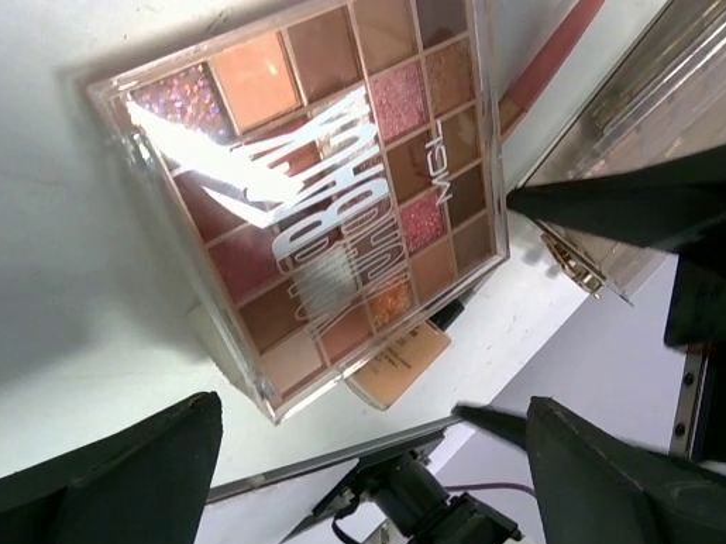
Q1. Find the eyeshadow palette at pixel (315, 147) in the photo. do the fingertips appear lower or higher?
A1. Lower.

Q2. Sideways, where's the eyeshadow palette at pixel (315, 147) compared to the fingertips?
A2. 1.4 centimeters left.

